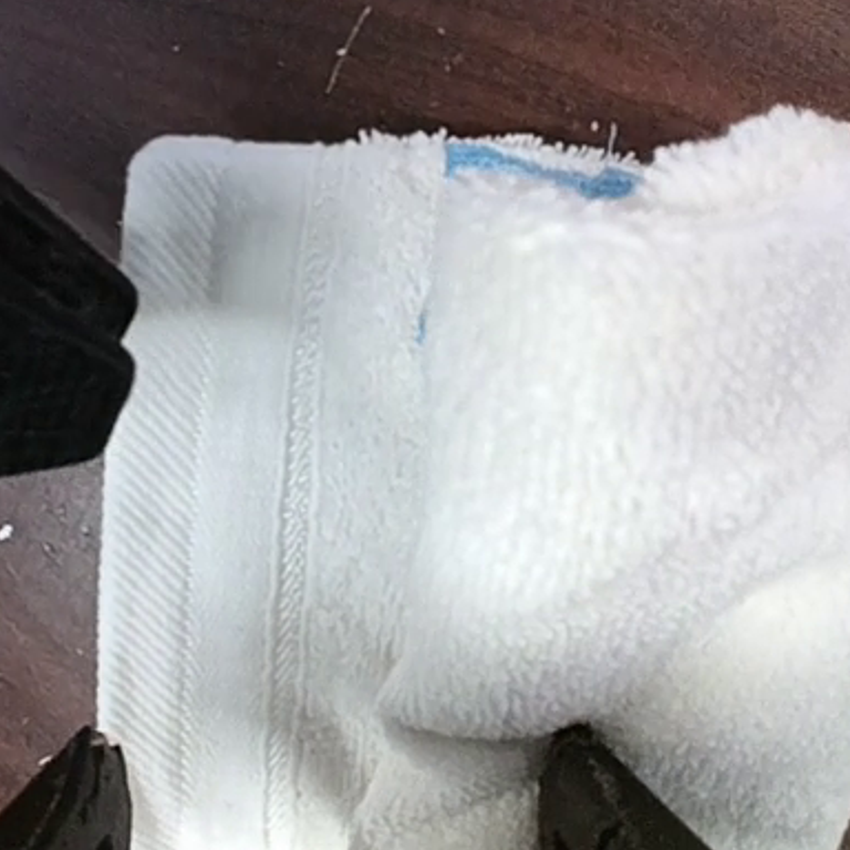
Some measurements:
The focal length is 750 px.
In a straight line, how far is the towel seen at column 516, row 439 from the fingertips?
Around 5.2 centimeters
